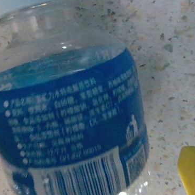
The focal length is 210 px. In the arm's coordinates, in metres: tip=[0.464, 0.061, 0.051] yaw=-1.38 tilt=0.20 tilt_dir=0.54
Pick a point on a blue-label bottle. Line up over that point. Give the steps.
Blue-label bottle: at (65, 119)
Spot straight below the gripper: (74, 156)
Offset right in the image ≈ 0.000 m
Offset up in the image ≈ 0.032 m
Image right, in the arm's axes = (cos(yaw), sin(yaw)) = (cos(-1.38), sin(-1.38)) = (0.190, -0.982)
Image up, in the arm's axes = (-sin(yaw), cos(yaw)) = (0.982, 0.190)
Move = offset right × image right + offset up × image up = 0.000 × (0.190, -0.982) + 0.032 × (0.982, 0.190) = (0.031, 0.006) m
Goal = tip + move = (0.464, 0.061) + (0.031, 0.006) = (0.495, 0.067) m
Length of the move = √(0.031² + 0.006²) = 0.032 m
Lined up before the move (within 0.02 m)? 0.032 ≥ 0.02, so no
